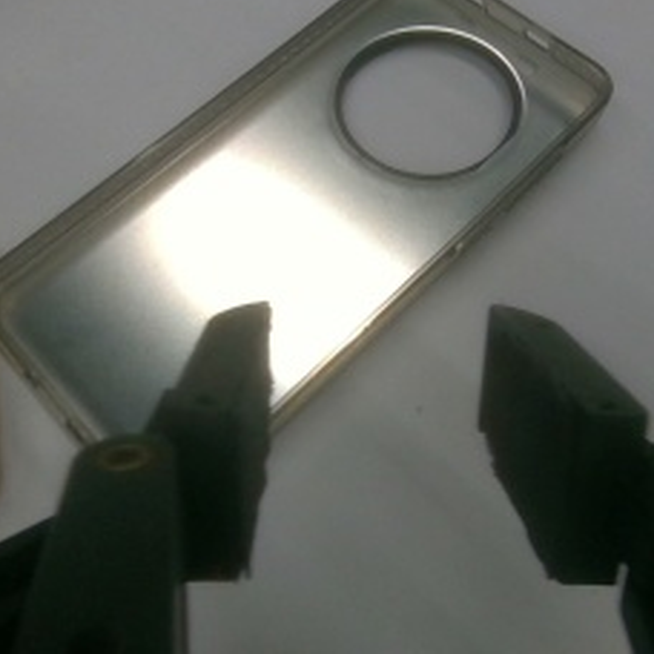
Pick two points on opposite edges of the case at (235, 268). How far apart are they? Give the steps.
Actual size: about 17.7 cm
Edges: (54, 407), (547, 30)
Apparent size = sqrt((547 - 54)^2 + (407 - 30)^2) = 621 px
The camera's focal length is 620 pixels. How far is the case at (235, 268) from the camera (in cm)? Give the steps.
Depth = focal length * actual size / apparent size = 620 * 17.7 / 621 = 17.7 cm
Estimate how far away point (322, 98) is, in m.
0.184
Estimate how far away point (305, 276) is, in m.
0.162
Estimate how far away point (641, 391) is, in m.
0.149
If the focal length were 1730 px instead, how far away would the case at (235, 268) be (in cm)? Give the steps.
Depth = focal length * actual size / apparent size = 1730 * 17.7 / 621 = 49.3 cm
